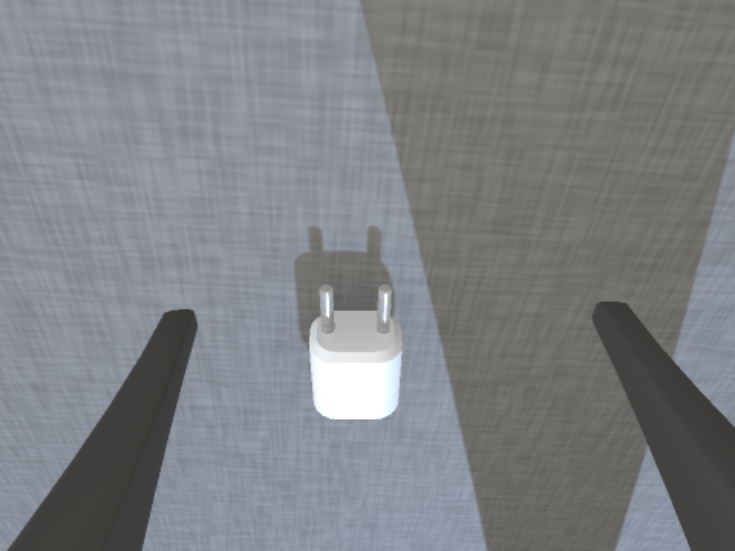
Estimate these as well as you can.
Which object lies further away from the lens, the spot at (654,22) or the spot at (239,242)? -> That would be the spot at (239,242).
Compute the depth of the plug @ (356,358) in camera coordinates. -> 17.5 centimetres.
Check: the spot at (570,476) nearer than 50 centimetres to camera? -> Yes.
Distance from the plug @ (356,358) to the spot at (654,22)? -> Around 12.5 centimetres, point to point.
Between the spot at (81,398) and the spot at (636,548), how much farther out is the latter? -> That's about 8.8 centimetres.
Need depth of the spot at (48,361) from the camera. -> Close to 21.0 centimetres.
